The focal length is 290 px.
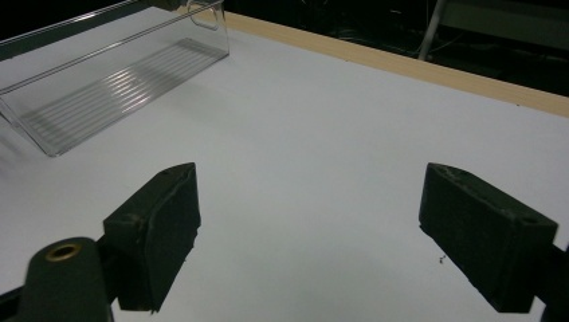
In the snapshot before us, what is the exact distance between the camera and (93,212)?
229 mm

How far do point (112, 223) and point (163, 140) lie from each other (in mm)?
240

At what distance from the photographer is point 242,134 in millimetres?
291

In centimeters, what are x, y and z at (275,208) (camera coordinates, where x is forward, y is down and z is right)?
(22.9, 3.8, -0.6)

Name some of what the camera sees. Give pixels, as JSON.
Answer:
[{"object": "long clear tray", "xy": [114, 94]}]

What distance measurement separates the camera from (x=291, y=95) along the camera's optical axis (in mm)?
336

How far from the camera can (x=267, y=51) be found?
0.41 meters

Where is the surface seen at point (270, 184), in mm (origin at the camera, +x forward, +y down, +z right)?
(246, 20, -11)

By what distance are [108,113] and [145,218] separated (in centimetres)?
30.4

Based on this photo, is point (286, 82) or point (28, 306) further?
point (286, 82)

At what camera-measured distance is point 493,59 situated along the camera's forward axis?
65.14 inches

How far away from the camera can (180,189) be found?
8.2 cm

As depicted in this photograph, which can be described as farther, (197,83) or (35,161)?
(197,83)

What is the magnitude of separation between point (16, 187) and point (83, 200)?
0.217 ft

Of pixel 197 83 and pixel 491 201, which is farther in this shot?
pixel 197 83

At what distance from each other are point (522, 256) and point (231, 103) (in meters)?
0.30

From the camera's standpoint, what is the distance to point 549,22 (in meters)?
1.21

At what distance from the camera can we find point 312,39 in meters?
0.48
